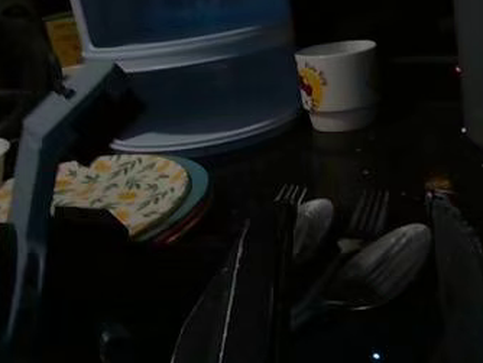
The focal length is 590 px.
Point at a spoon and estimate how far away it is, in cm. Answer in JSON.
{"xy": [379, 274], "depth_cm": 32.1}
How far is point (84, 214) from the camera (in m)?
0.270
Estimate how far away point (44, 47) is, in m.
0.640
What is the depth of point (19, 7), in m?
0.796
